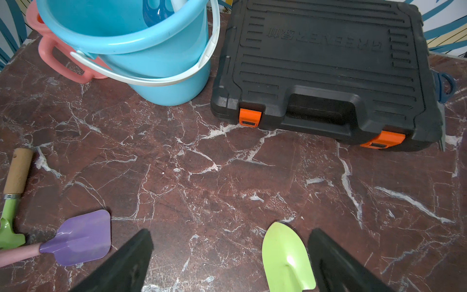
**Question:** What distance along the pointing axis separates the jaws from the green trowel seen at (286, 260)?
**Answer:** 9.7 centimeters

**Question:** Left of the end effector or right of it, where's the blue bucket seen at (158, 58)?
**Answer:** left

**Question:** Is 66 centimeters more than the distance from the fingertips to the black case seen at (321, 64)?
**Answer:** yes

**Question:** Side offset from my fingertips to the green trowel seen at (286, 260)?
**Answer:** 9.1 centimeters right

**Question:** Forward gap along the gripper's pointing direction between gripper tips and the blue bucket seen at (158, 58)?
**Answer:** 17.4 centimeters

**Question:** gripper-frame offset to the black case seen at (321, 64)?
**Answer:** 15.7 centimeters right; 7.6 centimeters up; 24.8 centimeters forward

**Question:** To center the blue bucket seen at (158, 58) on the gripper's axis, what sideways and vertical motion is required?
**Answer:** 9.5 centimeters left; 8.5 centimeters up

